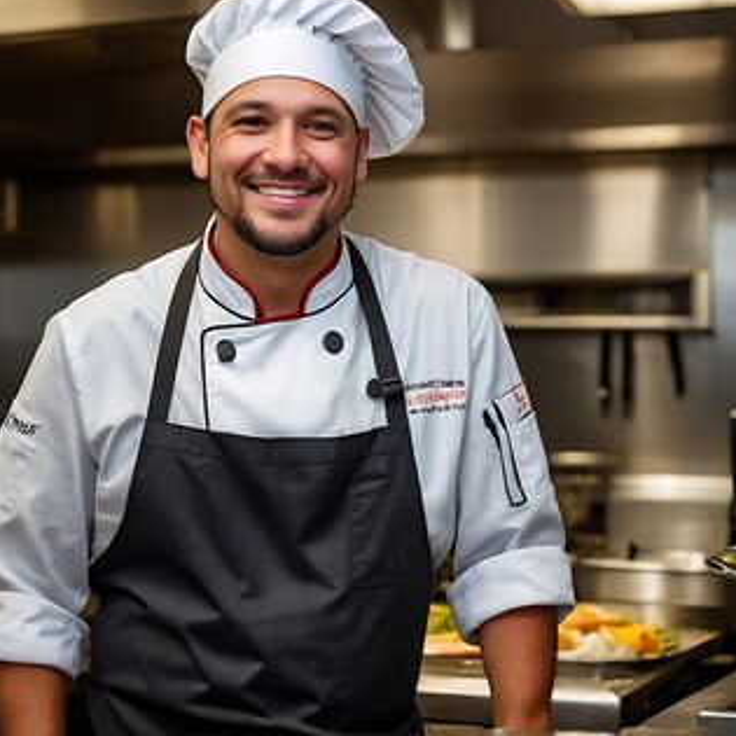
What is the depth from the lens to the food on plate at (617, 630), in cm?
277.5
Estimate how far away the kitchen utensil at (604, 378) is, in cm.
487.9
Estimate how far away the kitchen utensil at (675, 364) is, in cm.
482.0
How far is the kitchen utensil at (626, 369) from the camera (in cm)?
487.9
